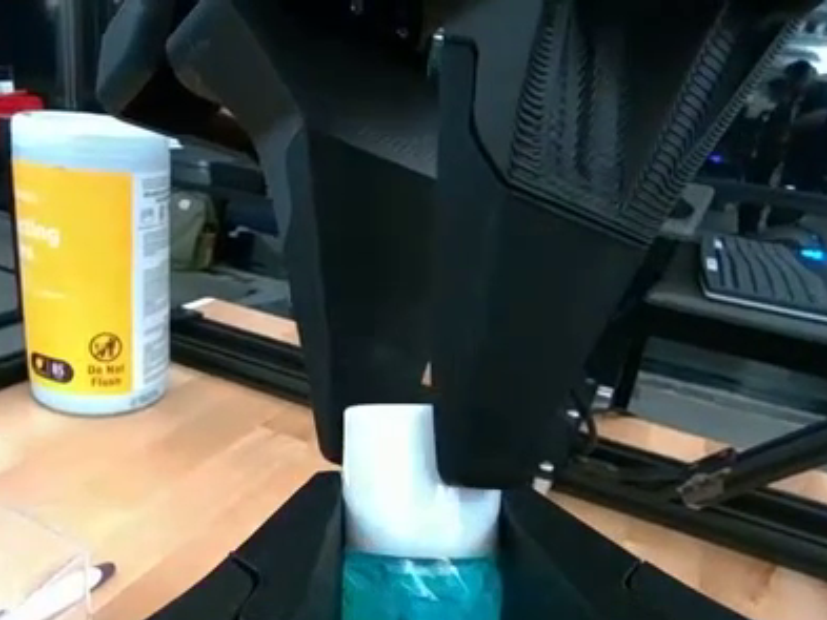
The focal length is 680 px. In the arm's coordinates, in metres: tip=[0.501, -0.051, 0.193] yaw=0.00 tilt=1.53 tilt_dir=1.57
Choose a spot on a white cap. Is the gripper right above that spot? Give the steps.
White cap: at (417, 518)
Where the gripper would land: below the image
Error right in the image: about -0.002 m
Error up in the image: about -0.015 m, ignoring height (the point only appears above the landing spot because of the viewpoint)
Image right, in the arm's axes = (cos(yaw), sin(yaw)) = (cos(0.00), sin(0.00)) = (1.000, 0.000)
Image up, in the arm's axes = (-sin(yaw), cos(yaw)) = (0.000, 1.000)
Move = error right * image right + error up * image up = -0.002 * (1.000, 0.000) + (-0.015) * (0.000, 1.000) = (-0.002, -0.015) m
Goal = tip + move = (0.501, -0.051) + (-0.002, -0.015) = (0.499, -0.066) m
Length of the move = sqrt((-0.002)^2 + (-0.015)^2) = 0.015 m
Lined up (within 0.02 m)? 0.015 < 0.02, so yes
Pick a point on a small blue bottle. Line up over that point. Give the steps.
Small blue bottle: at (421, 574)
Where the gripper would land: below the image
Error right in the image: about 0.000 m
Error up in the image: about -0.019 m, ignoring height (the point only appears above the landing spot because of the viewpoint)
Image right, in the arm's axes = (cos(yaw), sin(yaw)) = (cos(0.00), sin(0.00)) = (1.000, 0.000)
Image up, in the arm's axes = (-sin(yaw), cos(yaw)) = (0.000, 1.000)
Move = error right * image right + error up * image up = 0.000 * (1.000, 0.000) + (-0.019) * (0.000, 1.000) = (0.000, -0.019) m
Goal = tip + move = (0.501, -0.051) + (0.000, -0.019) = (0.501, -0.070) m
Length of the move = sqrt(0.000^2 + (-0.019)^2) = 0.019 m
Lined up before moving (within 0.02 m)? 0.019 < 0.02, so yes
